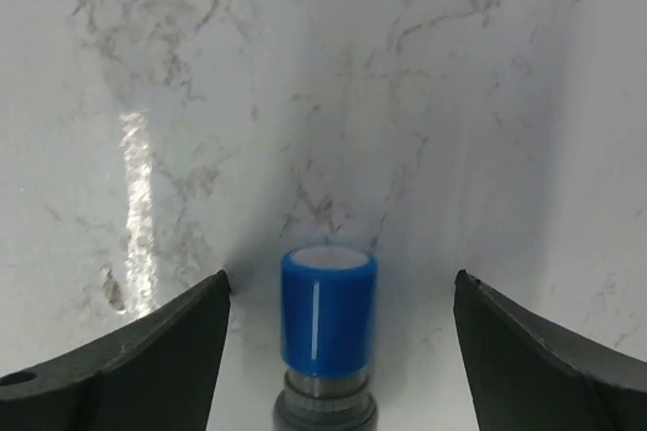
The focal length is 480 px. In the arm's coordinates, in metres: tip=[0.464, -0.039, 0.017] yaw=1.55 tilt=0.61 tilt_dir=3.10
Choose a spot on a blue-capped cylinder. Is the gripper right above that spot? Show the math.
Blue-capped cylinder: at (328, 281)
Where the gripper would land: (340, 287)
Offset right in the picture ≈ -0.003 m
Offset up in the picture ≈ 0.011 m
Picture right, in the arm's axes = (cos(yaw), sin(yaw)) = (cos(1.55), sin(1.55)) = (0.021, 1.000)
Picture up, in the arm's axes = (-sin(yaw), cos(yaw)) = (-1.000, 0.021)
Move = offset right × picture right + offset up × picture up = -0.003 × (0.021, 1.000) + 0.011 × (-1.000, 0.021) = (-0.011, -0.003) m
New position = tip + move = (0.464, -0.039) + (-0.011, -0.003) = (0.453, -0.042) m
Length of the move = √((-0.011)² + (-0.003)²) = 0.011 m
Lined up (within 0.02 m)? 0.011 < 0.02, so yes
